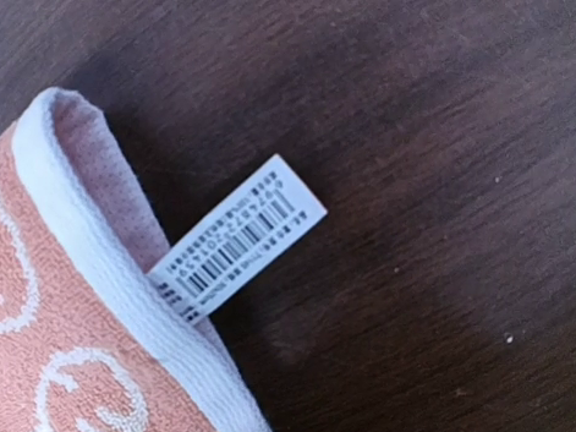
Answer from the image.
> In terms of depth, which comes first from the camera: the orange towel at 45,408 or the white label at 270,211?
the white label
> Determine the physical width of the white label at 270,211.
approx. 1.5 centimeters
> how long is the white label at 270,211 actually, not in the image
approx. 3.6 centimeters
> Estimate how far the white label at 270,211 lies from the orange towel at 45,408 in the physical scene.
approx. 8.4 centimeters
